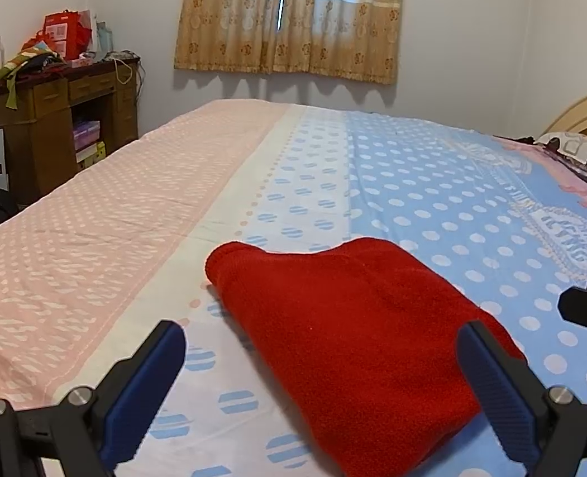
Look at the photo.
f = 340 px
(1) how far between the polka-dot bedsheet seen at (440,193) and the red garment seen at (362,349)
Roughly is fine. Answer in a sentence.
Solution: The polka-dot bedsheet seen at (440,193) and the red garment seen at (362,349) sit about 530 mm from each other.
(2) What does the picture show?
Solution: A red piece of cloth lies on a bed with a patterned sheet, with black gripper parts at the photo's edges and a wooden desk and curtains behind.
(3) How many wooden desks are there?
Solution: One
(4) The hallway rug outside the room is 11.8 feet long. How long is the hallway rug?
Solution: 11.8 feet
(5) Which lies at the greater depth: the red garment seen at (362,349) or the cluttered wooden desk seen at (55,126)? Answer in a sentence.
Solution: For the red garment seen at (362,349) versus the cluttered wooden desk seen at (55,126), the deeper object is the cluttered wooden desk.
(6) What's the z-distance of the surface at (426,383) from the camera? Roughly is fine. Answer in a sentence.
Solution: Measured from the camera, the surface at (426,383) is 203 mm away.
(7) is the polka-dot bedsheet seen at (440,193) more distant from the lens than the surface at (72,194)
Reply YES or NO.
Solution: YES.
